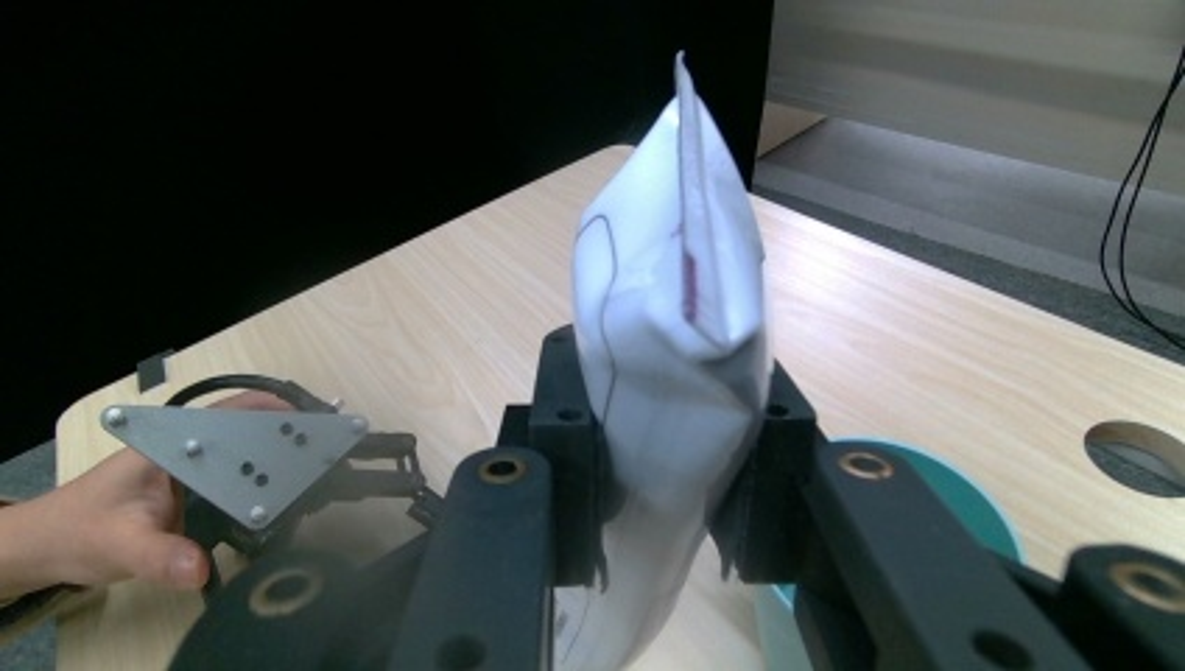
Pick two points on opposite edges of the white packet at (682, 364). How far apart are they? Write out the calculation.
Actual size ≈ 2.4 cm
Endpoints: (579, 359), (769, 369)
Size in pixels = sqrt((769 - 579)^2 + (369 - 359)^2) = 190 px
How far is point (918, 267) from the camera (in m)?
0.468
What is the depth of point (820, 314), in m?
0.447
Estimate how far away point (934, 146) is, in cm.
190.2
